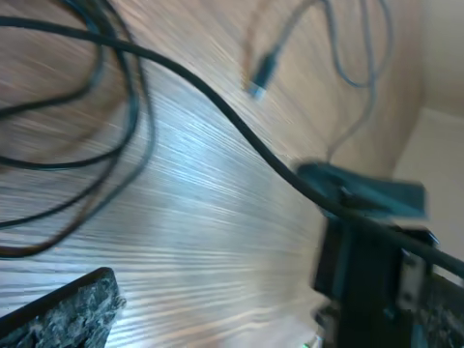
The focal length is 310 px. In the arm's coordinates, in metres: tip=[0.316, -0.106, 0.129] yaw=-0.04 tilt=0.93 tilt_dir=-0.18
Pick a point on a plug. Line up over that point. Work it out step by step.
Plug: pixel (262, 77)
Going straight down, the gripper lands at: (56, 147)
Error right in the image ≈ 0.174 m
Error up in the image ≈ 0.001 m
Image right, in the arm's axes = (cos(yaw), sin(yaw)) = (cos(-0.04), sin(-0.04)) = (0.999, -0.040)
Image up, in the arm's axes = (-sin(yaw), cos(yaw)) = (0.040, 0.999)
Move = error right × image right + error up × image up = 0.174 × (0.999, -0.040) + 0.001 × (0.040, 0.999) = (0.174, -0.006) m
Goal = tip + move = (0.316, -0.106) + (0.174, -0.006) = (0.490, -0.112) m
Distance to move = √(0.174² + (-0.006)²) = 0.174 m
Lined up already (within 0.02 m)? 0.174 ≥ 0.02, so no
